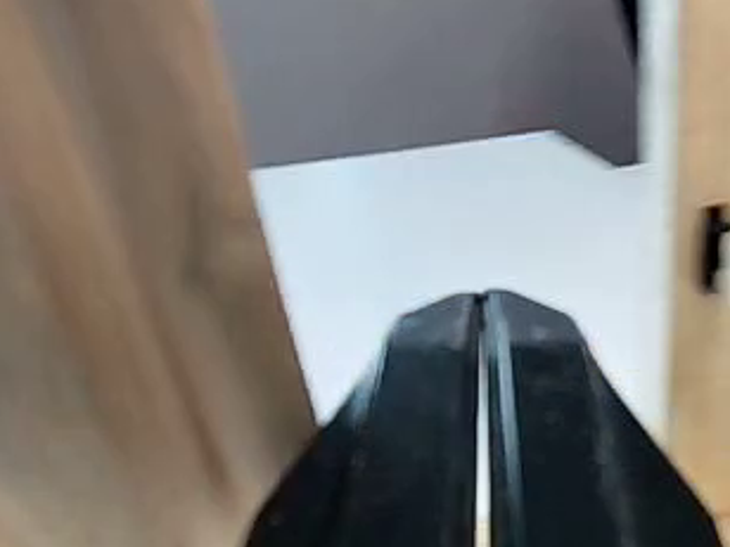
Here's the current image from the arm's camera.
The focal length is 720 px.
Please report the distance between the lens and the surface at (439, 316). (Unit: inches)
3

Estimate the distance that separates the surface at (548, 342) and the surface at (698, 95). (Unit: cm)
12

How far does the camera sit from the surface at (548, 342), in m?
0.07

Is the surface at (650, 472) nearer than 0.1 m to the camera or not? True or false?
True.

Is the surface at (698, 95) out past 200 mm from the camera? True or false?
False.

